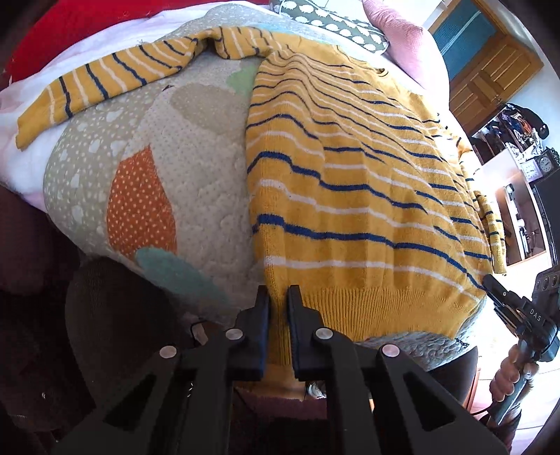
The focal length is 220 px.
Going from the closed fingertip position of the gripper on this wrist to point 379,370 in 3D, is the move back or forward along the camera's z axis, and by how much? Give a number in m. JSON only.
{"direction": "back", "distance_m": 0.073}

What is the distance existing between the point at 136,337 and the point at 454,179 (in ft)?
1.546

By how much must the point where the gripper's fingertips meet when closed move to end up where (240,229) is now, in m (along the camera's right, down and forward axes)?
(-0.024, -0.038, 0.010)

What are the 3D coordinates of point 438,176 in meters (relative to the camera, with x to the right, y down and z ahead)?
(0.214, -0.078, 0.221)

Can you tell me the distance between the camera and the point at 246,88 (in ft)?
0.643

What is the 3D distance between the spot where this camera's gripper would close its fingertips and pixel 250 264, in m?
0.026

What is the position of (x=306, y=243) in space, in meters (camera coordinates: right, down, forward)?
(0.017, 0.005, 0.135)

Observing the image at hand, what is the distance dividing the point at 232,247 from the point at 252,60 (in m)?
0.270

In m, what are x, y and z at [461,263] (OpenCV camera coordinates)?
(0.197, 0.030, 0.168)

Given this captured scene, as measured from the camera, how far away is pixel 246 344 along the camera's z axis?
2.75 inches

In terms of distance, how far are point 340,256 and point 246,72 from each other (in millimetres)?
242

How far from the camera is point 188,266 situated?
0.458 ft

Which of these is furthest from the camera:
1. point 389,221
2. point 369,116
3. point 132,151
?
point 369,116

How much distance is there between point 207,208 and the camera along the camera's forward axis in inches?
5.41

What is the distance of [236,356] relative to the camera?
6.5cm

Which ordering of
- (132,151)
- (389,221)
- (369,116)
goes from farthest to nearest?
(369,116)
(389,221)
(132,151)

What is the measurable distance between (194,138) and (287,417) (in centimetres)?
38.8

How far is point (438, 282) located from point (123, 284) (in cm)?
30.3

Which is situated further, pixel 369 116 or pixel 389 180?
pixel 369 116

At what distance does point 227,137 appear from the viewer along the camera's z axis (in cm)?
15.4

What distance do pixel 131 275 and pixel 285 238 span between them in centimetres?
17.0

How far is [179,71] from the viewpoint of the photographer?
17.1cm

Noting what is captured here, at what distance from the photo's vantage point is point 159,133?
0.445ft

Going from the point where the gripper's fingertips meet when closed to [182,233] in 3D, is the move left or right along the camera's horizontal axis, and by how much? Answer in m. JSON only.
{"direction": "left", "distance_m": 0.063}

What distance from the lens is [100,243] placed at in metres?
0.138

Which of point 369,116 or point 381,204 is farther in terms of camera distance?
point 369,116
